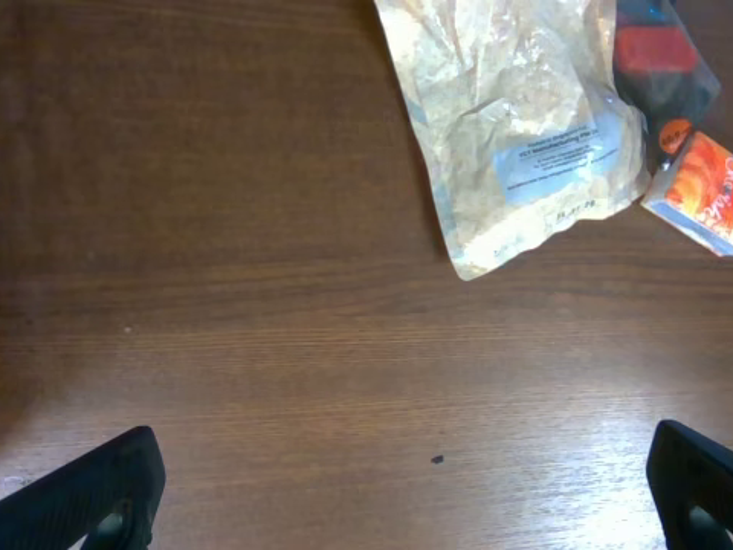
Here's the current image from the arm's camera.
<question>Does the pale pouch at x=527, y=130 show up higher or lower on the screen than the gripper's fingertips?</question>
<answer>In the photo, the pale pouch at x=527, y=130 appears higher than the gripper's fingertips.</answer>
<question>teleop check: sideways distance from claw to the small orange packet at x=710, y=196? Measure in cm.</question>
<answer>Should be 19.0 cm to the right.</answer>
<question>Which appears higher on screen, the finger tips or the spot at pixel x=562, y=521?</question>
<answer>The finger tips are higher in the camera image.</answer>
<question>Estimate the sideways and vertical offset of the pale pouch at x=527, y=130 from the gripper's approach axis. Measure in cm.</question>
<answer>Shift 6.8 cm to the right and 2.2 cm up.</answer>
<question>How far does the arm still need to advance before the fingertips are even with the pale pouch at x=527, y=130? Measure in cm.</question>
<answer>About 22.2 cm.</answer>
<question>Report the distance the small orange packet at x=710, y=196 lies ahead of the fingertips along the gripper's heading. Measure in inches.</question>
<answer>9.1 in from the fingertips.</answer>
